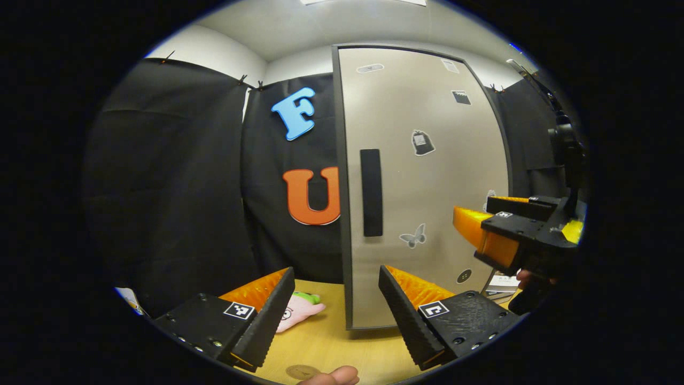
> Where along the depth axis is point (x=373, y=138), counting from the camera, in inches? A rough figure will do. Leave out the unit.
10
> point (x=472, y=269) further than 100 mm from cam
yep
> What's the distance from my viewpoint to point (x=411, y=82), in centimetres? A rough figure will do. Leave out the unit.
25
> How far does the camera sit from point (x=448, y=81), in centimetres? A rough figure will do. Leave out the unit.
24
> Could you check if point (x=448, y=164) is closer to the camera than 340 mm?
yep
